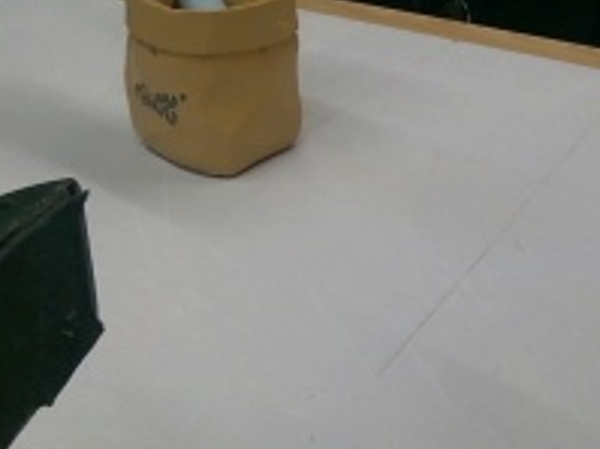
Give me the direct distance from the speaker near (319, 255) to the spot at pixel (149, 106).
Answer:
I can't spot any speaker.
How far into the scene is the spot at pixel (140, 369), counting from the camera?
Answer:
About 8.2 inches from the camera.
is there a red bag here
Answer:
no
